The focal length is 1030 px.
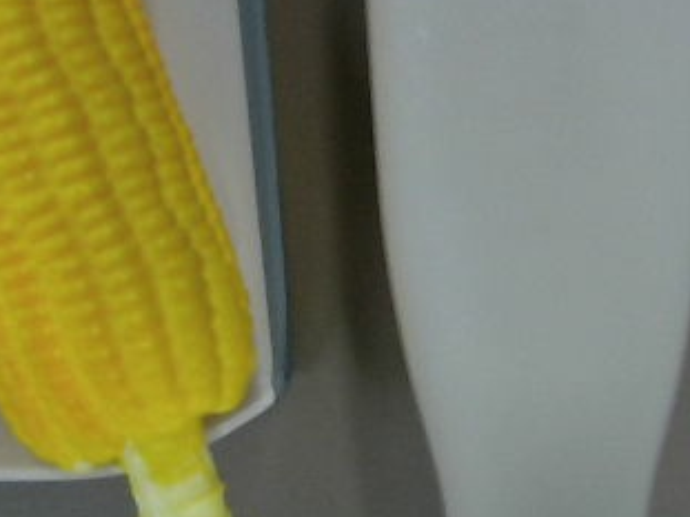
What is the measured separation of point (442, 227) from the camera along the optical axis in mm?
113

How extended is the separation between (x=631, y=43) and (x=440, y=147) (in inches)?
0.92

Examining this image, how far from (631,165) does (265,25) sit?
119mm

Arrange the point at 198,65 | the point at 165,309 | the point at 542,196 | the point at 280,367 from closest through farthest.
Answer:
the point at 542,196
the point at 165,309
the point at 198,65
the point at 280,367

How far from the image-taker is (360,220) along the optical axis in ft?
0.722

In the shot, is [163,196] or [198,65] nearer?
[163,196]

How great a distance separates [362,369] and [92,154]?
3.19 inches

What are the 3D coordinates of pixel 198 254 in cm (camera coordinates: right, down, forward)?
(-2.6, -0.1, 19.0)

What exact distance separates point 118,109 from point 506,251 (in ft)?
0.308

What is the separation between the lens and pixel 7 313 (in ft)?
0.601

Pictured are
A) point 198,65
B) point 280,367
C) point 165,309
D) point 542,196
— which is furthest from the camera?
point 280,367

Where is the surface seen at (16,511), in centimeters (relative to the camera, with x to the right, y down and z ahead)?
(-8.1, 6.3, 26.4)

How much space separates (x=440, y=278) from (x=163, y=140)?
0.289 ft

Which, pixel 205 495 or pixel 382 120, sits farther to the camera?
pixel 205 495

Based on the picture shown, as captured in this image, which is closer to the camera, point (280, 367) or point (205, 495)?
point (205, 495)

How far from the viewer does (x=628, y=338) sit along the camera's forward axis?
0.374ft

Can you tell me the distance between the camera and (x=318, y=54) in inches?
8.32

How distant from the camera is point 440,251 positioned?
114 mm

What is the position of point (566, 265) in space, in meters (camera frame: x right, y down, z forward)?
(0.025, 0.001, 0.112)

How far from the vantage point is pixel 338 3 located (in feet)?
0.681

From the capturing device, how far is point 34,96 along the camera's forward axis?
177mm

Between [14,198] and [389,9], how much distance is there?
9.1 cm

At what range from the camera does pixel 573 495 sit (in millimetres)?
118
